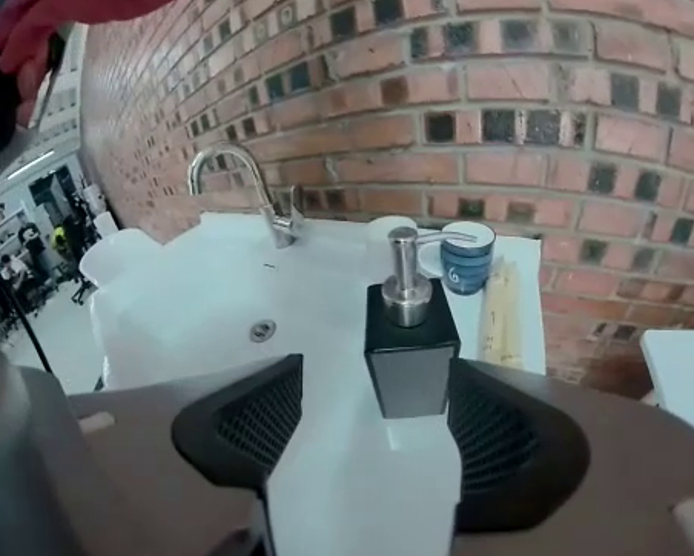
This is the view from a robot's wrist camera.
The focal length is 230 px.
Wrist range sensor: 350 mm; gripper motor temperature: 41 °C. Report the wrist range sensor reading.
350 mm

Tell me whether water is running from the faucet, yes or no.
No, no water is coming out of the faucet.

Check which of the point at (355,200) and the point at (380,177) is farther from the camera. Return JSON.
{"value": "point at (355,200)"}

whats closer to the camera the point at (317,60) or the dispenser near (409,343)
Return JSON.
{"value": "dispenser near (409,343)"}

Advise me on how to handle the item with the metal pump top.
Grip it gently around its square body and keep it upright, without pressing down on the pump.

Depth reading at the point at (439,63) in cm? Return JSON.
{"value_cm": 22.1}

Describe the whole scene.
A white sink with a curved metal faucet stands against a brick wall, with a dark soap dispenser and a blue cup on it. Two black gripper fingers reach in from the bottom of the view. A room with people and equipment is visible in the background on the left.

